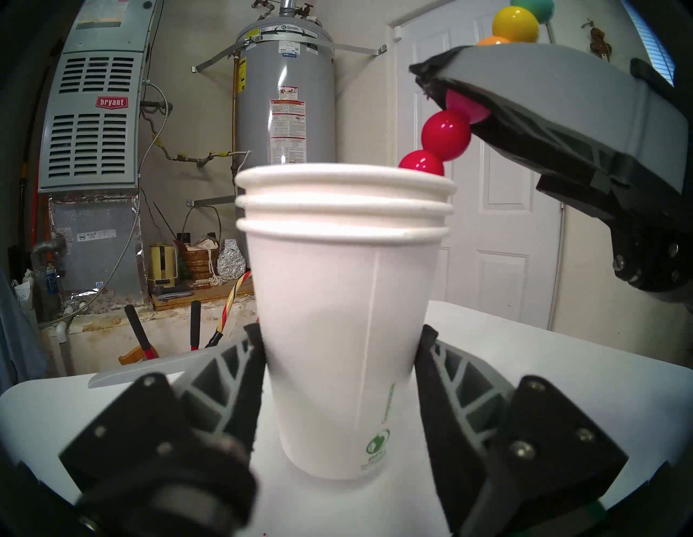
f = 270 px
How much farther than point (x=573, y=292) is point (x=179, y=155) from the camera, in m? Digits only.

0.55

How much farther than point (x=584, y=360) is point (x=393, y=89) from the camera, in m? Digits only.

1.11

How much farther than point (x=343, y=323) is point (x=271, y=154) from the camera, in m? Digits only.

1.27

What distance is point (x=408, y=61) from the camera at, in m? Digits only.

1.28

Please compute the straight-line distance between point (x=343, y=323) and point (x=584, y=360). Use m. Digits only.

0.35

How far apart, point to point, are point (x=393, y=89) and point (x=408, y=61), in m? Digits only.

0.17

